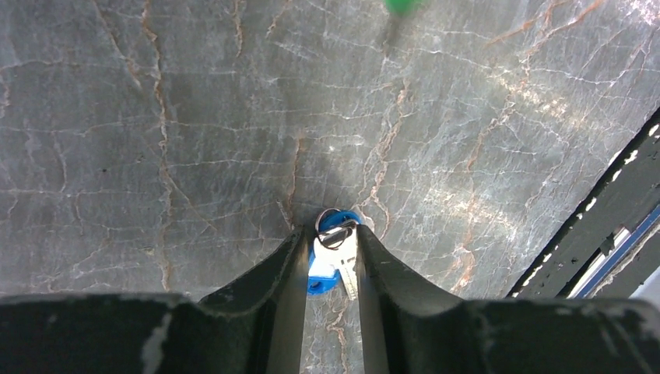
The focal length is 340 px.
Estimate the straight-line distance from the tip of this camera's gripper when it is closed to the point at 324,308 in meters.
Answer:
0.056

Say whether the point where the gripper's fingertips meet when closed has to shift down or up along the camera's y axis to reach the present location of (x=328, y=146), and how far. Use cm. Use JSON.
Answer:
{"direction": "up", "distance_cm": 3.6}

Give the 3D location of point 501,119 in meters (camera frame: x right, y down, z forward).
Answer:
(0.076, -0.031, 0.154)

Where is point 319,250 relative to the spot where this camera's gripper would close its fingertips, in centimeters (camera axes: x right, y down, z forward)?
(-0.5, 1.0, 0.8)

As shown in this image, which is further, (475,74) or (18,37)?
(475,74)

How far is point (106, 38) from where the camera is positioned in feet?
0.327

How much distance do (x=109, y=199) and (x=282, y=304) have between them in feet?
0.295

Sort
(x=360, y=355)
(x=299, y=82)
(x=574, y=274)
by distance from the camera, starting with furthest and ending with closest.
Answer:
(x=574, y=274), (x=360, y=355), (x=299, y=82)

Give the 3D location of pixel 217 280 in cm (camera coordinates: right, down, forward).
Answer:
(-5.3, 4.2, 15.2)

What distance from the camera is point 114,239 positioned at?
13.0cm

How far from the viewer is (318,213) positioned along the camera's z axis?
0.492ft

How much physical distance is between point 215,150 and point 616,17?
0.177m

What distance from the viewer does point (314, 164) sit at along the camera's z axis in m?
0.138

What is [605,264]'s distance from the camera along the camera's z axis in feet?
0.771

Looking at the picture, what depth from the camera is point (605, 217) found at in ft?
0.693

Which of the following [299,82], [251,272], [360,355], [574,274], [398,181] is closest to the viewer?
[251,272]

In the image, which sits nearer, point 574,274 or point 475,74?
point 475,74

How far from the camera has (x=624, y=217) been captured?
21.7cm

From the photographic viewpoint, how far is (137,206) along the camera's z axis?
0.126 metres

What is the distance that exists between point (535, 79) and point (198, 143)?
0.144 meters

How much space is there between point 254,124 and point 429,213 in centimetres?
9.6

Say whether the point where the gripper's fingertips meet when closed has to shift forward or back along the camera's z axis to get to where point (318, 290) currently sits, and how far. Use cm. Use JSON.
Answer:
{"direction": "forward", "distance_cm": 1.9}

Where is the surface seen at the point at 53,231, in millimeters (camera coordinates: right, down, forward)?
(-103, 16, 122)

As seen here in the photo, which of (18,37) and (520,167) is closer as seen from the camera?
(18,37)

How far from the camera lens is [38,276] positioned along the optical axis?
0.128 metres

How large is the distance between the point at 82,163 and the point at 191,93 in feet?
0.146

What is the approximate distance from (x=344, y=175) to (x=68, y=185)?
101 mm
